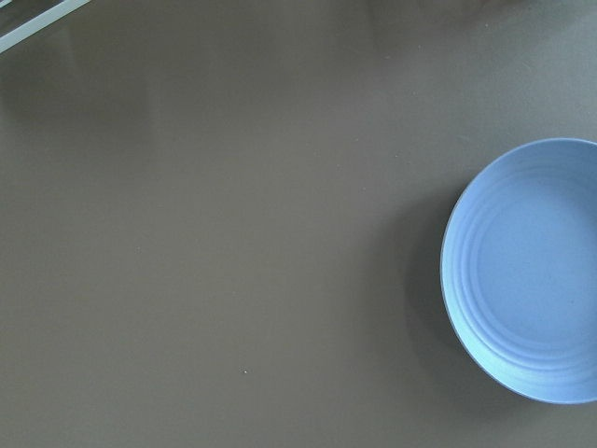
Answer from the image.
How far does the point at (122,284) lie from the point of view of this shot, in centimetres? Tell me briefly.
The camera is 36.2 cm from the point at (122,284).
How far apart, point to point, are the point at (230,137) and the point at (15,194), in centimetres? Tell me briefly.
I'd say 18.4 cm.
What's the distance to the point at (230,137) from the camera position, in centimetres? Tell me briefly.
It's roughly 37.6 cm from the lens.
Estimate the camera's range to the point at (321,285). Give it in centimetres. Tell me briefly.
I'd say 37.6 cm.
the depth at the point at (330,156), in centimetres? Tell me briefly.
It's about 38.3 cm away.
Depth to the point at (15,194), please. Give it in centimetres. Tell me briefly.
The camera is 35.9 cm from the point at (15,194).
